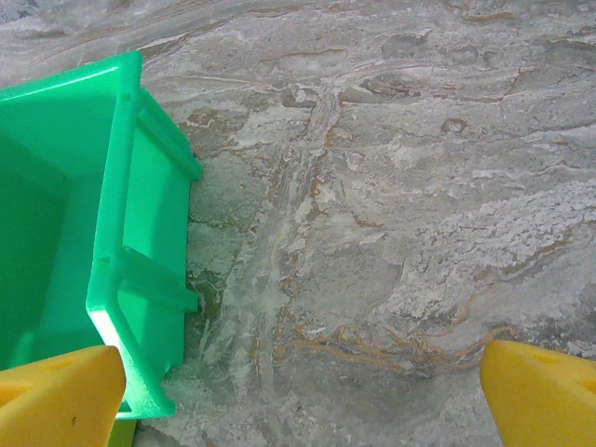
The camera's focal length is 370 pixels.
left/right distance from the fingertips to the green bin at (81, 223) Left by 6.0 inches.
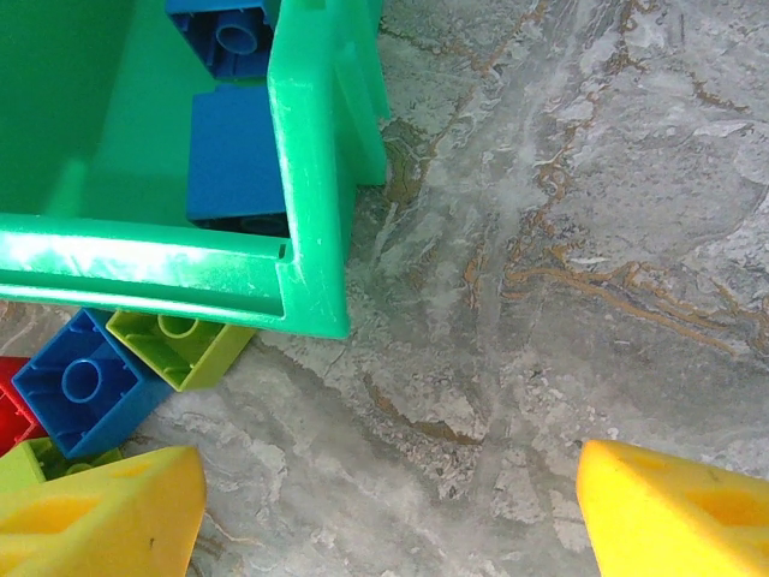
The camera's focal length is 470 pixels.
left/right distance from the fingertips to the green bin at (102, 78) Left by 4.1 inches.
